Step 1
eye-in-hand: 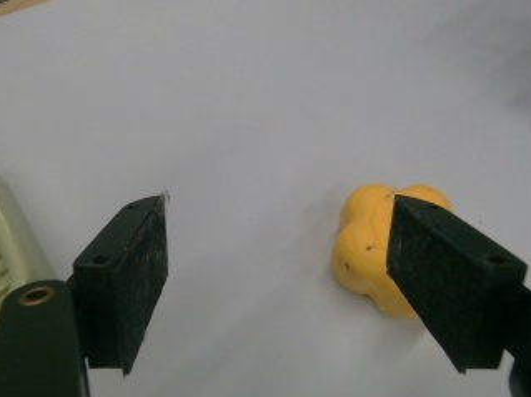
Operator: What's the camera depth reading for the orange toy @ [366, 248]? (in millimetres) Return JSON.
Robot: {"result_mm": 160}
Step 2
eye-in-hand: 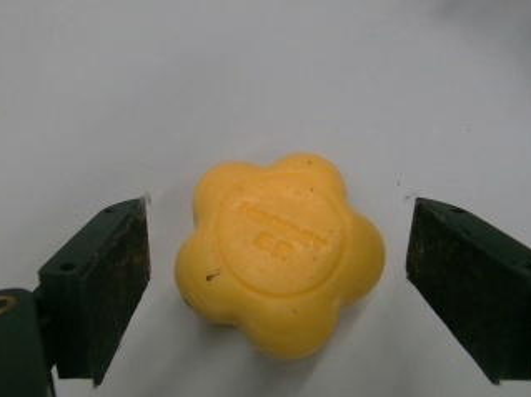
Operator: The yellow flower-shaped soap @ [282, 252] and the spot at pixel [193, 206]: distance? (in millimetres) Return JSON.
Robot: {"result_mm": 34}
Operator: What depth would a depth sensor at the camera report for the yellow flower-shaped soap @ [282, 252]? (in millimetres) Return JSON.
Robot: {"result_mm": 105}
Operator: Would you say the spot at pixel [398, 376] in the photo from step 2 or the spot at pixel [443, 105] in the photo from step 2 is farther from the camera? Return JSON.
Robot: {"result": "spot at pixel [443, 105] in the photo from step 2"}
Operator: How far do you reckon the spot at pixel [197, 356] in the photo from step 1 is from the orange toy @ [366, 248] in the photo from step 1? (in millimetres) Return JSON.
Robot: {"result_mm": 90}
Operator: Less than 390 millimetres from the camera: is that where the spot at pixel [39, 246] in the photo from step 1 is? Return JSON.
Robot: {"result": true}
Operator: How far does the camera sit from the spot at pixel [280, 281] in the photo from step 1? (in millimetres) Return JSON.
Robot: {"result_mm": 185}
